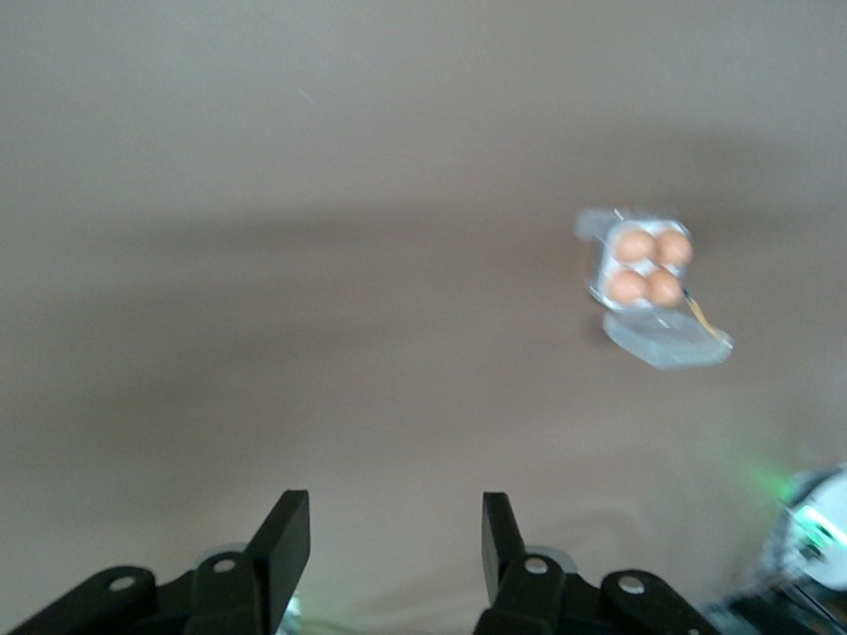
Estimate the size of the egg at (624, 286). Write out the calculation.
Actual size ~ 4.2 cm
Edge pixels: (610, 279), (643, 295)
Size in the image = sqrt((643 - 610)**2 + (295 - 279)**2) = 37 px
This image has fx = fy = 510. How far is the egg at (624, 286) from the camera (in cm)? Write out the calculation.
Depth = focal length * actual size / size in the image = 510 * 4.2 / 37 = 57.9 cm
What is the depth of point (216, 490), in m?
0.568
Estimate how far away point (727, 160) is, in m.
0.596
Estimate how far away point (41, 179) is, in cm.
41.7
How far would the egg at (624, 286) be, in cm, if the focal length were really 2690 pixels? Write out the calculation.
Depth = focal length * actual size / size in the image = 2690 * 4.2 / 37 = 305.4 cm
